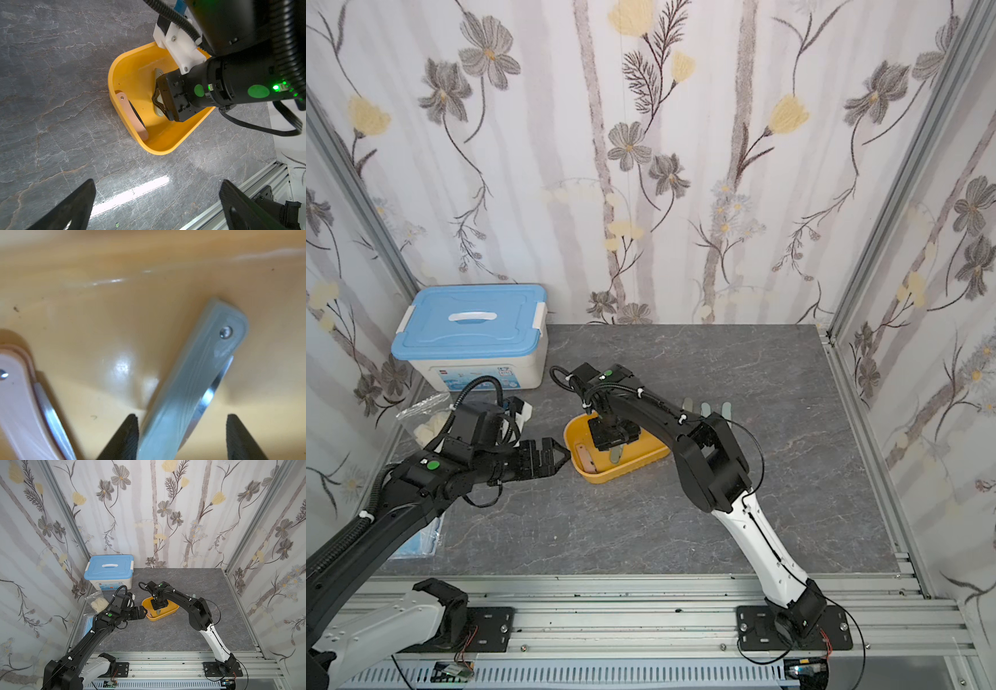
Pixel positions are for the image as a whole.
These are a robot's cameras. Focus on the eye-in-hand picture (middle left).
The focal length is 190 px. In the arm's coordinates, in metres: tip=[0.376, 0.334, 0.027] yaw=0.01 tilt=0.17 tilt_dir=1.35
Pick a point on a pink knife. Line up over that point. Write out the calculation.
Pink knife: at (13, 411)
Where the gripper would land: (180, 420)
Error right in the picture ≈ -0.086 m
Error up in the picture ≈ 0.005 m
Picture right, in the arm's axes = (cos(yaw), sin(yaw)) = (cos(0.01), sin(0.01)) = (1.000, 0.010)
Picture up, in the arm's axes = (-sin(yaw), cos(yaw)) = (-0.010, 1.000)
Move = error right · picture right + error up · picture up = -0.086 · (1.000, 0.010) + 0.005 · (-0.010, 1.000) = (-0.086, 0.004) m
Goal = tip + move = (0.376, 0.334) + (-0.086, 0.004) = (0.290, 0.338) m
Length of the move = √((-0.086)² + 0.004²) = 0.086 m
Lined up before moving (within 0.02 m)? 0.086 ≥ 0.02, so no
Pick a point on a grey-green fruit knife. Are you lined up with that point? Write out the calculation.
Grey-green fruit knife: at (183, 387)
Where the gripper would land: (180, 420)
Error right in the picture ≈ 0.001 m
Error up in the picture ≈ 0.018 m
Picture right, in the arm's axes = (cos(yaw), sin(yaw)) = (cos(0.01), sin(0.01)) = (1.000, 0.010)
Picture up, in the arm's axes = (-sin(yaw), cos(yaw)) = (-0.010, 1.000)
Move = error right · picture right + error up · picture up = 0.001 · (1.000, 0.010) + 0.018 · (-0.010, 1.000) = (0.001, 0.018) m
Goal = tip + move = (0.376, 0.334) + (0.001, 0.018) = (0.377, 0.352) m
Length of the move = √(0.001² + 0.018²) = 0.018 m
Lined up (within 0.02 m)? 0.018 < 0.02, so yes
